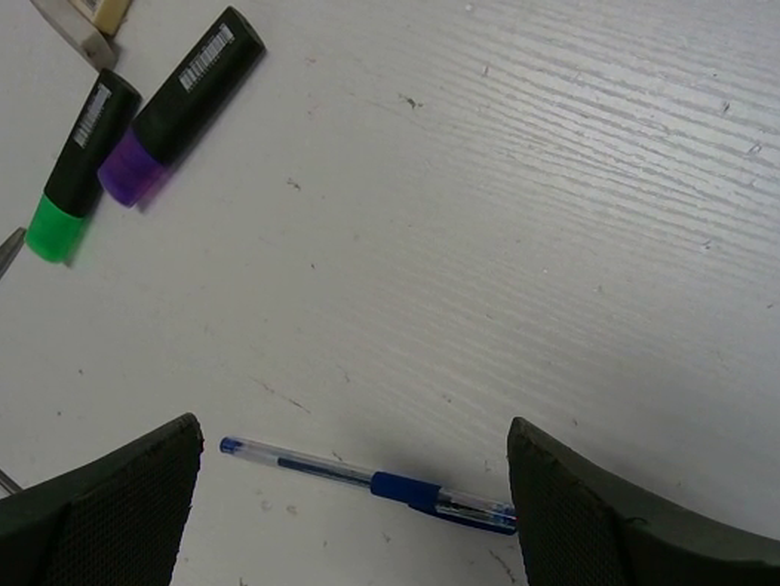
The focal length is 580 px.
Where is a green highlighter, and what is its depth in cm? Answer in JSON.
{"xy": [74, 172], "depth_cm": 29.9}
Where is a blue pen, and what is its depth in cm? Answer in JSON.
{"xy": [392, 488], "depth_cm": 24.7}
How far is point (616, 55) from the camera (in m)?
0.195
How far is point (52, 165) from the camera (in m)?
0.327
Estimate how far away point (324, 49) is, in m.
0.243
